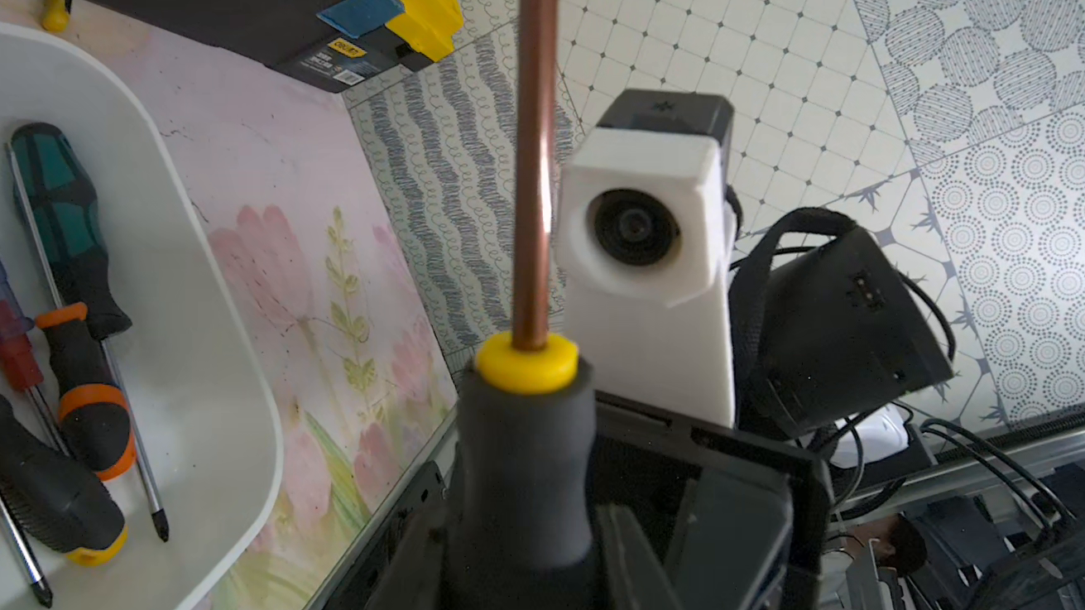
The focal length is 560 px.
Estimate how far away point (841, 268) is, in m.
0.20
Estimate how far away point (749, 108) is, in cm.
68.4
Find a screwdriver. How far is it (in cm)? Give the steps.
Location: (58, 194)
Endpoints: (35, 122), (158, 533)
Size in the image = √((158 − 35)² + (533 − 122)²) = 429 px
Physical size ≈ 20.6 cm
Depth = focal length × physical size ÷ size in the image = 560 × 20.6 ÷ 429 = 26.9 cm
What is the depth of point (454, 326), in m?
0.80
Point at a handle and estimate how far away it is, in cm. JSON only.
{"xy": [63, 505], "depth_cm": 23.2}
